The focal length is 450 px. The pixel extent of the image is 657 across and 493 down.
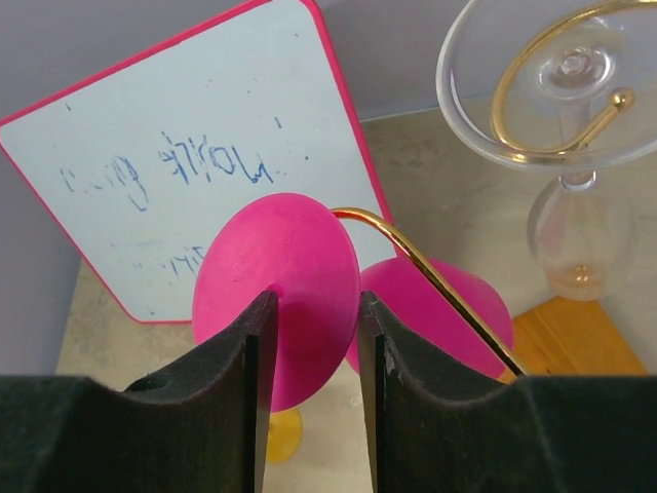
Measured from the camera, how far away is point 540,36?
125 mm

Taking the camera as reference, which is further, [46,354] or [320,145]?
[46,354]

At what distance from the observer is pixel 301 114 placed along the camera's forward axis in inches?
13.51

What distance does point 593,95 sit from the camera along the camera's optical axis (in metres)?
0.118

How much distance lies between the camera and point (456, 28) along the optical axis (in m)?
0.133

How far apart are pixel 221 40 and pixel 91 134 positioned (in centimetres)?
18.9

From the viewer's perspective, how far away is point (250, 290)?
0.156 meters

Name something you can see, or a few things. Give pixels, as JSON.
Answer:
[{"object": "pink wine glass", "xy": [288, 247]}]

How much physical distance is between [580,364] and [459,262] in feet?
0.467

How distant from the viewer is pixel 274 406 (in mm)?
138

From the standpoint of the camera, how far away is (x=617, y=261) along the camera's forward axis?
394 millimetres

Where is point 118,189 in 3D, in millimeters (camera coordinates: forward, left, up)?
(467, 222, 60)

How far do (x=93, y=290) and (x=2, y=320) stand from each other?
0.141 meters

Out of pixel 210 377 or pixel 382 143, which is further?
pixel 382 143

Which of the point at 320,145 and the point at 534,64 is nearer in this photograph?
the point at 534,64

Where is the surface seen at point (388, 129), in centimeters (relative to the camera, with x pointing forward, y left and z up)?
(54.1, -7.2, 14.0)

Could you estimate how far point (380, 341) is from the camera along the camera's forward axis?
0.098 meters

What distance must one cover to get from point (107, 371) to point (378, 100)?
543mm
